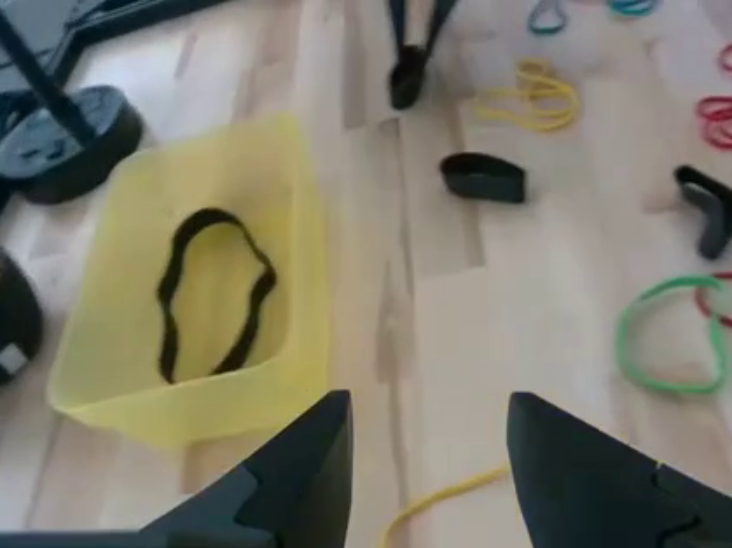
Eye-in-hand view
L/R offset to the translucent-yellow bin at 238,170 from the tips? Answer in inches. Approximately 4.2 inches left.
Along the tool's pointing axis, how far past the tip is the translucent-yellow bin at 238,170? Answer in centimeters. Around 29.2 centimeters forward.
